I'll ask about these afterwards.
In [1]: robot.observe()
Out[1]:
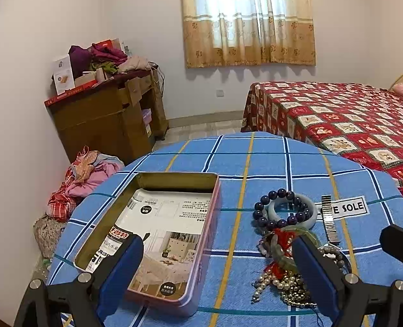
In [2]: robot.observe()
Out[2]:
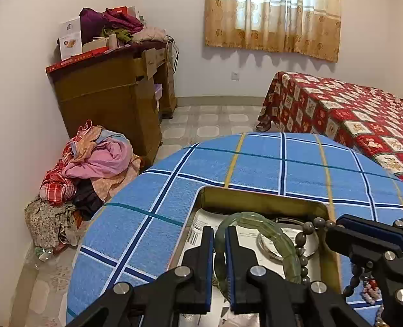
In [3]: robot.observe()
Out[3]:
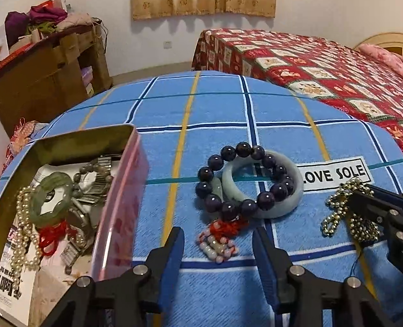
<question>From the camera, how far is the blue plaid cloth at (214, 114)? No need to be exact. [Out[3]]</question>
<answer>Along the camera's viewing axis, the blue plaid cloth at (214, 114) is 245 millimeters out.</answer>
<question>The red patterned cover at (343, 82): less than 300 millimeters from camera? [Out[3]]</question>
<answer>no</answer>
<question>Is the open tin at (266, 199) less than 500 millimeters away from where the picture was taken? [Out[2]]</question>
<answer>yes</answer>
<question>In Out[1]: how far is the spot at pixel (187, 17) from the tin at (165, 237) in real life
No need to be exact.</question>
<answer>Measured point to point, the tin at (165, 237) and the spot at pixel (187, 17) are 2190 millimeters apart.</answer>
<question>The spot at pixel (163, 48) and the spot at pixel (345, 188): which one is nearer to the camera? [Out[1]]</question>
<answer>Measured from the camera, the closer of the spot at pixel (163, 48) and the spot at pixel (345, 188) is the spot at pixel (345, 188).</answer>
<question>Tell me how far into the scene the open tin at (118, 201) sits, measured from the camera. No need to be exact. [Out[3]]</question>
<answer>The distance between the lens and the open tin at (118, 201) is 121 millimeters.</answer>
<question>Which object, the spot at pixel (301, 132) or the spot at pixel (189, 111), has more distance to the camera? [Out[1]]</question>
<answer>Of the spot at pixel (301, 132) and the spot at pixel (189, 111), the one with the larger depth is the spot at pixel (189, 111).</answer>
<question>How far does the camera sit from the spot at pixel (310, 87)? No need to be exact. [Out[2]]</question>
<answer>The distance from the camera to the spot at pixel (310, 87) comes out to 814 millimeters.</answer>
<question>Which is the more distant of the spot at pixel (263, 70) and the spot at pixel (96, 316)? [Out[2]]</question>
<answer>Between the spot at pixel (96, 316) and the spot at pixel (263, 70), the one that lies farther from the camera is the spot at pixel (263, 70).</answer>
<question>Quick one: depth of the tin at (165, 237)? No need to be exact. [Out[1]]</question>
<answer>From where the picture was taken, the tin at (165, 237) is about 258 millimeters away.</answer>
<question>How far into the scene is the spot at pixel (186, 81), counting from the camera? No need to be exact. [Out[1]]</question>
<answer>The spot at pixel (186, 81) sits 2130 millimeters from the camera.</answer>
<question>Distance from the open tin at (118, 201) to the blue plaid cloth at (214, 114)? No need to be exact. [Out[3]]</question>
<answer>From the blue plaid cloth at (214, 114) to the open tin at (118, 201) it is 167 millimeters.</answer>
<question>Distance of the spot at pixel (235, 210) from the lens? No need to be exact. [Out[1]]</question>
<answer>The distance from the camera to the spot at pixel (235, 210) is 287 millimeters.</answer>
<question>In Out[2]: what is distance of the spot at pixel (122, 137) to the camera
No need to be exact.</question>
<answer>Looking through the camera, the spot at pixel (122, 137) is about 1078 millimeters away.</answer>
